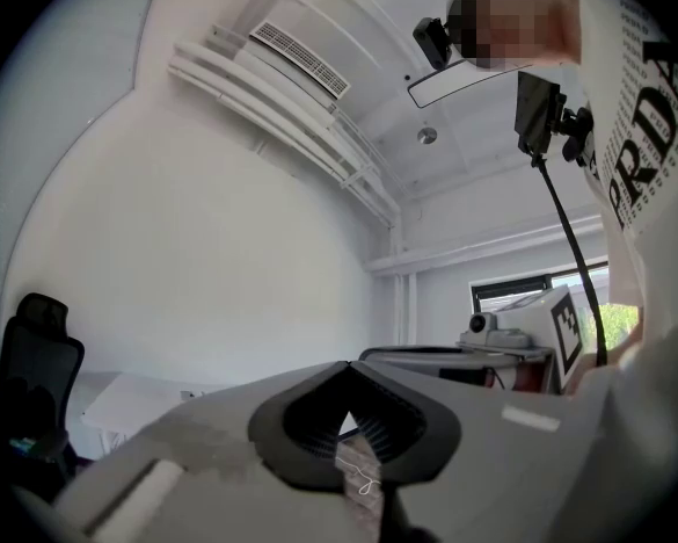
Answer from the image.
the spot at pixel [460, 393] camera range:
2.4 inches.
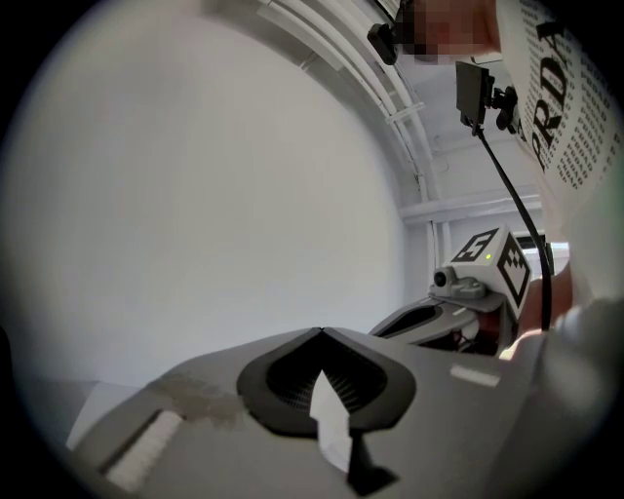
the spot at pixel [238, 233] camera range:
17.9 inches.
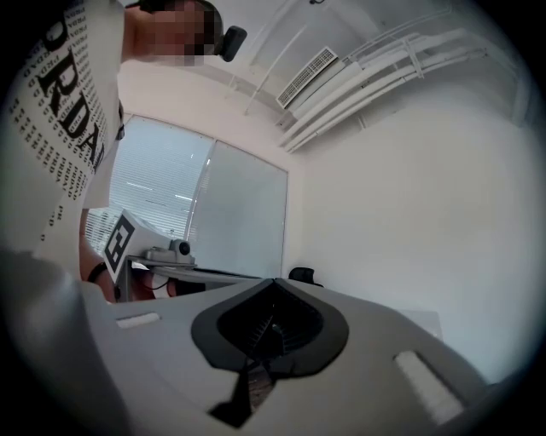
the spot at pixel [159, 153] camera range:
39.4 inches.
